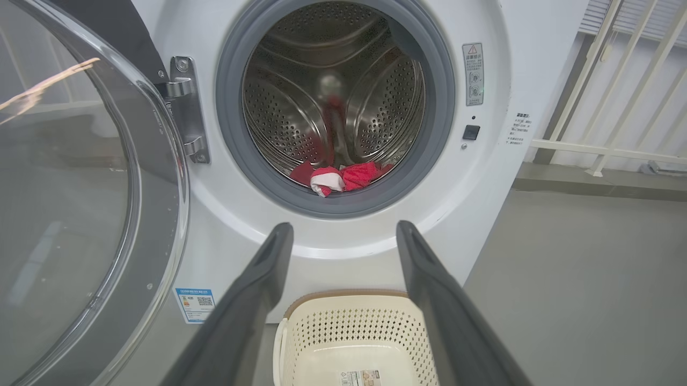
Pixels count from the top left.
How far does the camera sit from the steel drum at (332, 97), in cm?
70.3cm

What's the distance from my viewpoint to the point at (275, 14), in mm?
299mm

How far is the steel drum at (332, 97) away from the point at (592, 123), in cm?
145.6cm

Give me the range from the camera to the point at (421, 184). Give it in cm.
44.5cm

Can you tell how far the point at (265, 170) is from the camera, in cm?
42.4cm

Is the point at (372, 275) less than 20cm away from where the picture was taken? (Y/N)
N

